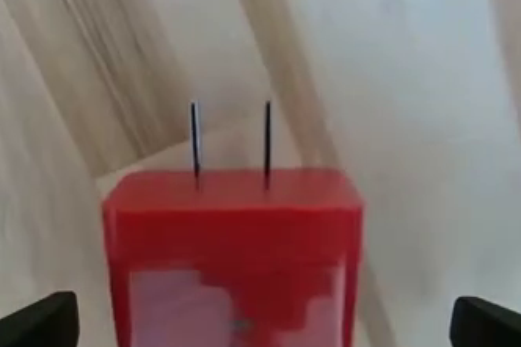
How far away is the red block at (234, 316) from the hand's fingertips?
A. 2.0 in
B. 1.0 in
B
